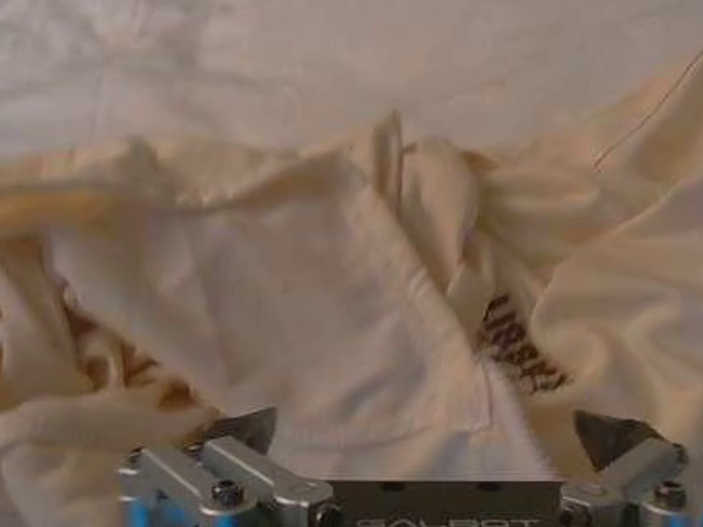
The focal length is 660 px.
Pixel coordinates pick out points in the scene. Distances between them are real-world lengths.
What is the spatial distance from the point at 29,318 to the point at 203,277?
7.1cm

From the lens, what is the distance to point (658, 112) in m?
0.302

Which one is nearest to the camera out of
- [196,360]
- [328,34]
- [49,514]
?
[49,514]

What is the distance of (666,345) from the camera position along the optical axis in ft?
0.802

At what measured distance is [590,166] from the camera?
0.309 m

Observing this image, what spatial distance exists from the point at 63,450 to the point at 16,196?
4.66 inches

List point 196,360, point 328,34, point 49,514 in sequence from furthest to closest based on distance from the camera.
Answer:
point 328,34 > point 196,360 > point 49,514

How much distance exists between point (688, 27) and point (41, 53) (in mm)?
716

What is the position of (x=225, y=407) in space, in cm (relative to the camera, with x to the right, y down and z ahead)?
(-4.9, 5.7, 26.4)

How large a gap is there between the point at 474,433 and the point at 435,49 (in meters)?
0.332

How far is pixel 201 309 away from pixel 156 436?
55mm

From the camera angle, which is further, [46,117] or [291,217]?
[46,117]

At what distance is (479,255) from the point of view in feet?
0.969

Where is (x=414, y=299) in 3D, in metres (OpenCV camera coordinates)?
(0.027, 0.015, 0.276)

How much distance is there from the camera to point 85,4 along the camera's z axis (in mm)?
906

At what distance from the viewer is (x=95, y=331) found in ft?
0.940

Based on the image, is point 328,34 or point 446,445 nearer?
point 446,445

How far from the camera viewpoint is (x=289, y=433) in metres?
0.261

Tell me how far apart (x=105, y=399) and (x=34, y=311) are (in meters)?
0.061

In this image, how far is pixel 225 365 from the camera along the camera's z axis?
270 mm

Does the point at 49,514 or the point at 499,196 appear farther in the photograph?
the point at 499,196

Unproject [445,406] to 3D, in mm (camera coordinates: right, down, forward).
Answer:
(37, 56, 255)

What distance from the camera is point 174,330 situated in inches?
10.78
